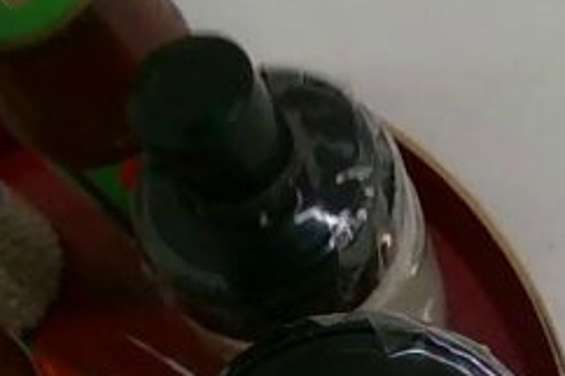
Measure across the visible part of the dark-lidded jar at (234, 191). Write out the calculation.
Physical size ≈ 5.7 cm
Edge pixels: (134, 206), (402, 167)
Size in the image = √((402 - 134)² + (206 - 167)²) = 271 px
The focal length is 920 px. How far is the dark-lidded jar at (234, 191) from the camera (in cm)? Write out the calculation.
Distance from the camera = focal length × physical size / size in the image = 920 × 5.7 / 271 = 19.4 cm
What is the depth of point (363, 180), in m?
0.19
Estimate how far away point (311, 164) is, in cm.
18.6
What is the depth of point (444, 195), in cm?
28.6
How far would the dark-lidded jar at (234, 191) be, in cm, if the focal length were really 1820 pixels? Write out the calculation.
Distance from the camera = focal length × physical size / size in the image = 1820 × 5.7 / 271 = 38.3 cm
